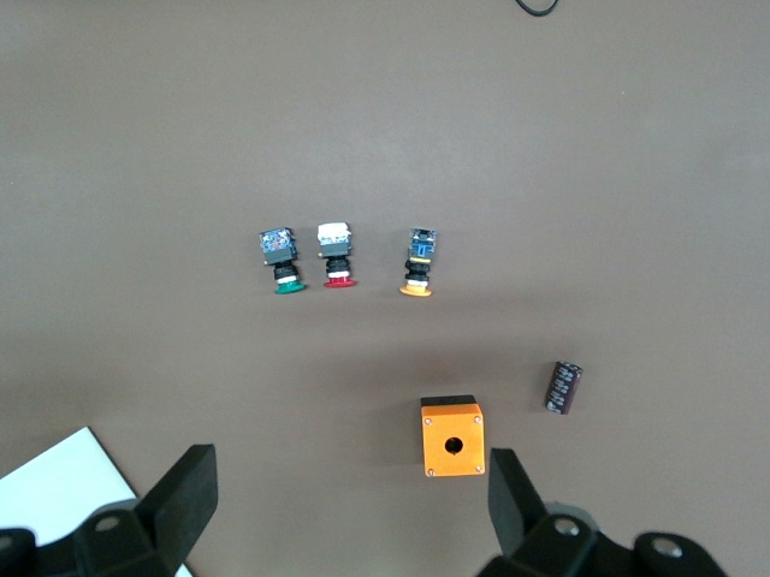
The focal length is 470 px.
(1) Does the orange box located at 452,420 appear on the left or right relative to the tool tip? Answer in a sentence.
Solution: To line up with the orange box located at 452,420, the gripper must shift right.
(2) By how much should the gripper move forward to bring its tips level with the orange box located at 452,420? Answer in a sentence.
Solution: The fingertips would draw even with the orange box located at 452,420 after a forward move of 0.38m.
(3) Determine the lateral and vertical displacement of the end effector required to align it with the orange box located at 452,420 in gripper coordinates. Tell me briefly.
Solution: You'd move 0.09m right and 0.14m down.
